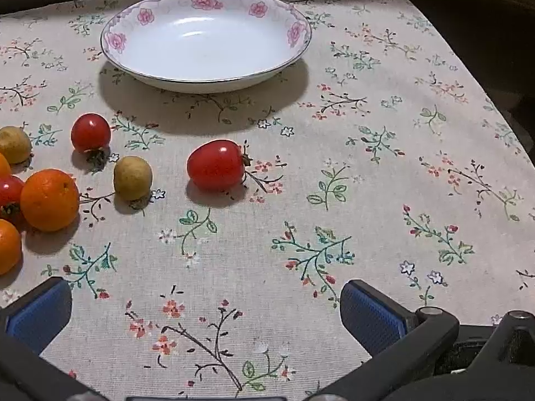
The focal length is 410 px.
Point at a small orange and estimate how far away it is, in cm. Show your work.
Location: (49, 198)
Edges: (49, 169), (49, 231)
Apparent span = 231 - 169 = 62 px
True span ~ 3.4 cm
Distance = focal length * true span / apparent span = 410 * 3.4 / 62 = 22.5 cm
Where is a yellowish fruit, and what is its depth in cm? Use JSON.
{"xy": [9, 140], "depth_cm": 25.4}
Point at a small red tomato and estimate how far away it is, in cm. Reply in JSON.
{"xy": [92, 133], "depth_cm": 25.8}
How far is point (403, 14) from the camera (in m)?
0.416
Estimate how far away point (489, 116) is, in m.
0.290
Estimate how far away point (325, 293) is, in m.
0.199
